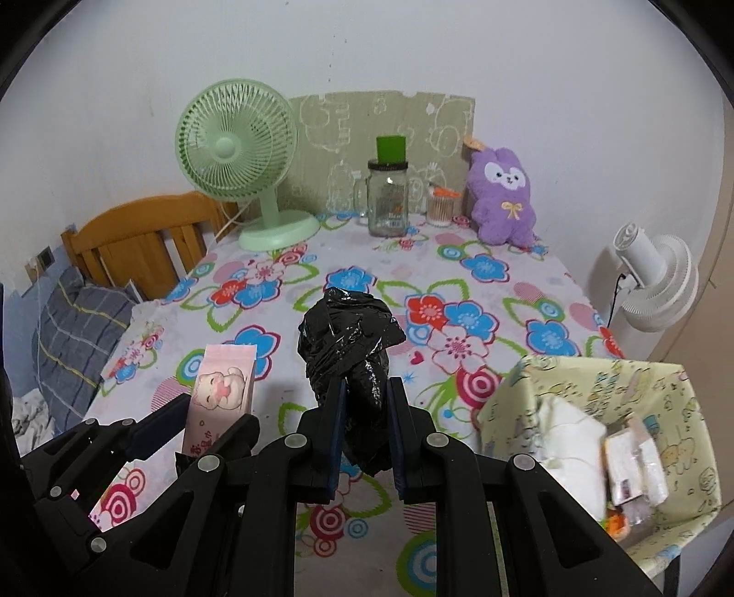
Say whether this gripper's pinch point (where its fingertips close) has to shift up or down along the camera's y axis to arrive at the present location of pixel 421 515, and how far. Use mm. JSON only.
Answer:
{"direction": "down", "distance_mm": 114}

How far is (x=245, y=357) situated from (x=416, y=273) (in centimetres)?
30.9

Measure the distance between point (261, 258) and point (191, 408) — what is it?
0.384 metres

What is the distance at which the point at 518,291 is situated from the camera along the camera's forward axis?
373mm

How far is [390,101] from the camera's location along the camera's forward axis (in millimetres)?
458

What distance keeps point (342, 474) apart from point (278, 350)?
0.159 m

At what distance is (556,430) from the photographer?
0.139 meters

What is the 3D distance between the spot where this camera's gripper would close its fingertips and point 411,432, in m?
0.049

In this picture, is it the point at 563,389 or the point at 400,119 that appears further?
the point at 400,119

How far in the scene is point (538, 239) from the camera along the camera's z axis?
1.692ft

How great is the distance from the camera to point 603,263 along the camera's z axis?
2.016ft

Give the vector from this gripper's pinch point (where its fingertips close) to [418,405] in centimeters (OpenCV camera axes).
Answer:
(4.8, 4.7, 11.9)

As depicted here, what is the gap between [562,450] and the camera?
4.99 inches

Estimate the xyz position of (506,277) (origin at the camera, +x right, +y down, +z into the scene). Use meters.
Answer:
(0.222, -0.059, 0.402)

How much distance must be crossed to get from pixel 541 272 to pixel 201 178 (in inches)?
23.49

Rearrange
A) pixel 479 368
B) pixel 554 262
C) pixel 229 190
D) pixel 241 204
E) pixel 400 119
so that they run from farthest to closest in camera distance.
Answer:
pixel 241 204 > pixel 400 119 > pixel 554 262 > pixel 229 190 > pixel 479 368

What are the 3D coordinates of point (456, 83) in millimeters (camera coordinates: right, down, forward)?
(187, -472, 412)

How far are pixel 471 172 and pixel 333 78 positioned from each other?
1.147ft

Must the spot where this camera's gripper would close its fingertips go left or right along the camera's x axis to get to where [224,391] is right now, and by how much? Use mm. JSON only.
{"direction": "left", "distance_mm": 81}

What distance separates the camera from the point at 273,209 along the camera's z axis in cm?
51.4

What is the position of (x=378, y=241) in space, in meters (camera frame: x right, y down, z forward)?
(0.025, -0.132, 0.500)

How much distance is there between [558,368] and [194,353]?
37.3cm

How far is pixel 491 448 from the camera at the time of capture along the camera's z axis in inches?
6.62

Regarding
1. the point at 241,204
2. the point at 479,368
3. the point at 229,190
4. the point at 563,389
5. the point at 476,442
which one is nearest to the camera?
the point at 563,389

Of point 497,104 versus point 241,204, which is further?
point 241,204

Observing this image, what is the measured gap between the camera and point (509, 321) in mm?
327

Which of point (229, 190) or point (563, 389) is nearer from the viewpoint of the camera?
point (563, 389)
